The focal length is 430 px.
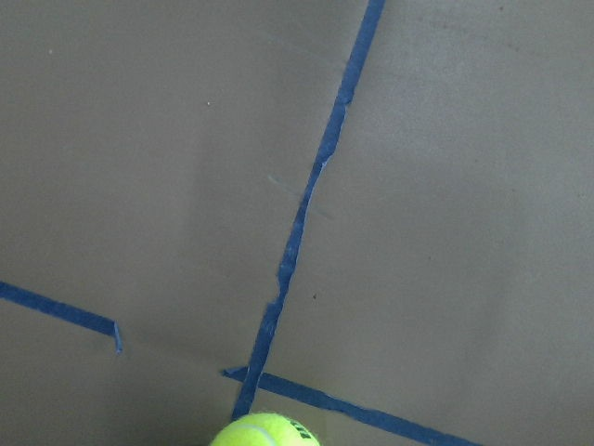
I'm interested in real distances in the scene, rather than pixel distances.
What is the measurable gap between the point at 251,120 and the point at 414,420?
0.211 metres

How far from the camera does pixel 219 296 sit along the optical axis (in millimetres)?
268

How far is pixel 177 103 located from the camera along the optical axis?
0.277 meters

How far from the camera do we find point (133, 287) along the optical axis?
0.270 m

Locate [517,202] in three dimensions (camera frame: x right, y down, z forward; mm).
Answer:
(135, -12, 265)

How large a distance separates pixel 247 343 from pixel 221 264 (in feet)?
0.168

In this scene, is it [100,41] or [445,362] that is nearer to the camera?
[445,362]

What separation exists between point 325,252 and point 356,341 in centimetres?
5.8

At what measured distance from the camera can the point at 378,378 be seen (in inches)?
10.28

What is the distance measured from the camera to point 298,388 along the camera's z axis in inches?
10.32

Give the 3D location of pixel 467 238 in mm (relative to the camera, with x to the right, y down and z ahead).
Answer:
(104, 10, 265)

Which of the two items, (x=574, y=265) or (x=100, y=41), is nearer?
(x=574, y=265)

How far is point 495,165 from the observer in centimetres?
26.7

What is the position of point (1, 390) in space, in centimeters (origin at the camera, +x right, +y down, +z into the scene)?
(-18.7, 10.7, 26.9)

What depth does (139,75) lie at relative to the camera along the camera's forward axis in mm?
279

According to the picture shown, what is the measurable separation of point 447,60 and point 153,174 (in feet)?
0.658

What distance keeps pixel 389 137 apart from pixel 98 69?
0.635 ft

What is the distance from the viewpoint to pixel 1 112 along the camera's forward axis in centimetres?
28.1

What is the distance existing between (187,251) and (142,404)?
0.098 m

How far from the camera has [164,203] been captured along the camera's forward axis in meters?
0.273
